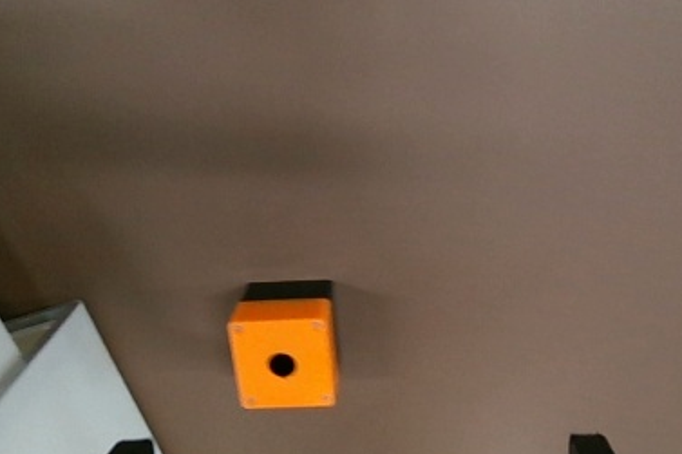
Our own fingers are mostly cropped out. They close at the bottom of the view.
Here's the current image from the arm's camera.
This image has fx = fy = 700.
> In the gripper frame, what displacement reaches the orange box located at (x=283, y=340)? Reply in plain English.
You'd move 8.0 cm to the left, 9.3 cm down and 34.9 cm forward.
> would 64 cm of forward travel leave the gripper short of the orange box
no
